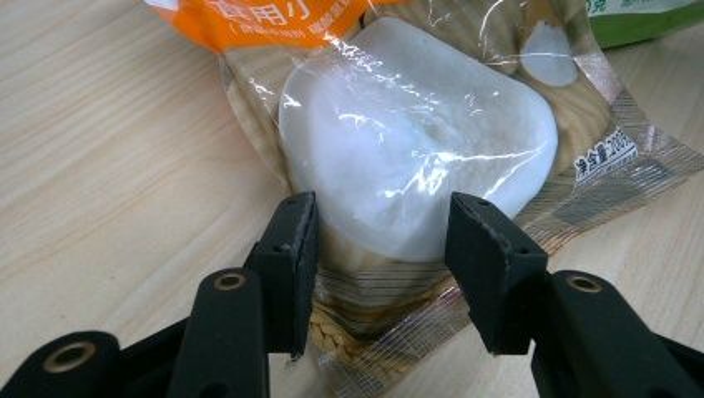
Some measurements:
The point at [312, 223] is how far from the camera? It's 8.4 cm away.
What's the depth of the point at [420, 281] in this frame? Roughly 9.4 cm.
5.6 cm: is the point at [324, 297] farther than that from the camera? yep
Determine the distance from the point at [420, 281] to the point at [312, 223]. 3.3 cm
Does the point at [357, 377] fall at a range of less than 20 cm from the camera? yep
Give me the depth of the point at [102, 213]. Somewhere near 13.1 cm.
